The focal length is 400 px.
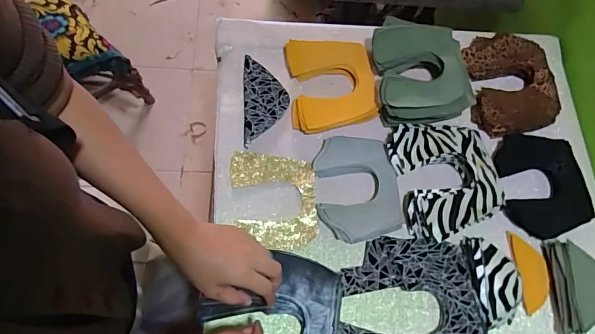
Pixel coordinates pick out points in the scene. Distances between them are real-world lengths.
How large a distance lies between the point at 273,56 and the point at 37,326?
1.713 ft

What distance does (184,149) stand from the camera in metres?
1.37

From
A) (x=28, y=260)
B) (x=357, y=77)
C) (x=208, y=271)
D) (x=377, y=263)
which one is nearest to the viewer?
(x=28, y=260)

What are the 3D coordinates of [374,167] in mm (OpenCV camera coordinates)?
(116, 0, 601)

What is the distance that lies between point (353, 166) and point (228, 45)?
11.47 inches

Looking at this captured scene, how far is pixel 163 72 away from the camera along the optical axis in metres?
1.47

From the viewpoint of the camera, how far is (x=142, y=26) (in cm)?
149.9

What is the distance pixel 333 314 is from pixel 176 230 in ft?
0.76

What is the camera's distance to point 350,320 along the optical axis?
54.2 centimetres

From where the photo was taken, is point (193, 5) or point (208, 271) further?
point (193, 5)

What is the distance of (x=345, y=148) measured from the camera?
1.997 ft

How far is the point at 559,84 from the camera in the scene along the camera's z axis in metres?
0.68

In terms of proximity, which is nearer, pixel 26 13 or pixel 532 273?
pixel 26 13

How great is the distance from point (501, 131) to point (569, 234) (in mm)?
181

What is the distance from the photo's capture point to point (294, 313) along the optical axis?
20.59 inches

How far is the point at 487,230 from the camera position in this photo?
600mm

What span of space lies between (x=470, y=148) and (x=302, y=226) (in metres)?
0.27

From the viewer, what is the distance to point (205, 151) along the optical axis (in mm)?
1362

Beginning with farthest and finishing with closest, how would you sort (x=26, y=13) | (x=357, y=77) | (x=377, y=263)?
(x=357, y=77) → (x=377, y=263) → (x=26, y=13)

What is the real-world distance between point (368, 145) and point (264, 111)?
169mm

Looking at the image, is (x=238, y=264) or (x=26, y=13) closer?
(x=26, y=13)

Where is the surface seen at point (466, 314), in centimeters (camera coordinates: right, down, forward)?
(22.0, 19.2, 52.4)

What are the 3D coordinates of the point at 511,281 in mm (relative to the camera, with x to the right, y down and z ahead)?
(286, 154, 539)
